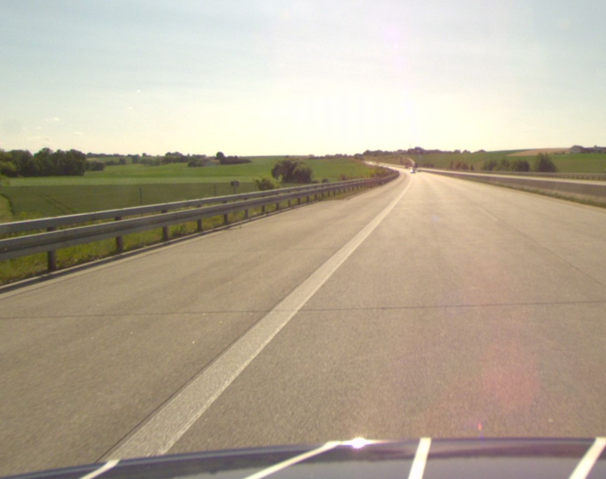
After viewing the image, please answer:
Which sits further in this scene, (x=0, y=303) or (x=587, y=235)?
(x=587, y=235)

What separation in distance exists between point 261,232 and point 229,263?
5382 millimetres

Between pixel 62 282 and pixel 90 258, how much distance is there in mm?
1602

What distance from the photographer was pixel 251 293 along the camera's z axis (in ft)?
26.1

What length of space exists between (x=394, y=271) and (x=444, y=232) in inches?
203

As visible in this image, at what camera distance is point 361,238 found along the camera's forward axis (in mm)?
13121

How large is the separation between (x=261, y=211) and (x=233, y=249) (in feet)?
35.6

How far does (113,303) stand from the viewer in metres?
8.14

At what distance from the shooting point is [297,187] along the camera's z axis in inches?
1062

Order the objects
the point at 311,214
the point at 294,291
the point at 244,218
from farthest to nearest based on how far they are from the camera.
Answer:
1. the point at 311,214
2. the point at 244,218
3. the point at 294,291

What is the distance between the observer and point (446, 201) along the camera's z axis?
82.6 ft

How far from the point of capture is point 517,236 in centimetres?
1160

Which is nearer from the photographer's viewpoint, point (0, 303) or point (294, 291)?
point (294, 291)

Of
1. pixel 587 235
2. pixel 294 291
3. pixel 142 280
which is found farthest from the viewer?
pixel 587 235

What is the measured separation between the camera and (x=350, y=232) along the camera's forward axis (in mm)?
14736

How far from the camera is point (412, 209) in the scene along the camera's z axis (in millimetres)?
21473

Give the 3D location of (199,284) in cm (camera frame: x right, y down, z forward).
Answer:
(-149, 66, 900)

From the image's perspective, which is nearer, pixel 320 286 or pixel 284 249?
pixel 320 286

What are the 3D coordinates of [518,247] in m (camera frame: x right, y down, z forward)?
(4.43, 0.22, 10.08)

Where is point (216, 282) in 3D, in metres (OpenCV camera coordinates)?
(-1.26, 0.65, 9.02)

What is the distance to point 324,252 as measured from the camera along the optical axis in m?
11.2

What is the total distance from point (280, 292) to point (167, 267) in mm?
3651

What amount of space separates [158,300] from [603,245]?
8.09m
